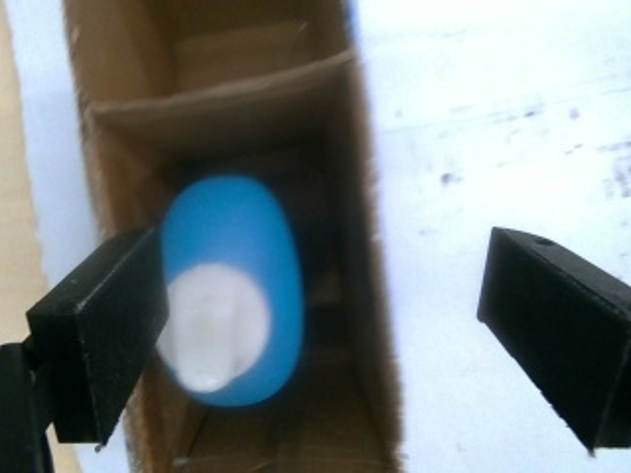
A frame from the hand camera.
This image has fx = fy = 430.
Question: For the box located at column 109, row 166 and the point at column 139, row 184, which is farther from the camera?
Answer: The point at column 139, row 184 is farther.

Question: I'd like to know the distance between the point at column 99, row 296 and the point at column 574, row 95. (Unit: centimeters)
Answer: About 35.3 cm, straight-line.

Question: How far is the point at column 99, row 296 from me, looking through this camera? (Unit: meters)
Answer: Somewhere near 0.068 m.

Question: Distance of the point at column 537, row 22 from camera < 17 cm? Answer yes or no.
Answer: no

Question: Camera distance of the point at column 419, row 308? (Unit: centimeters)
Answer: Estimated at 31.7 cm.

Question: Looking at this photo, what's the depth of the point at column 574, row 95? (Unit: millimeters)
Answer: It's 320 mm away.

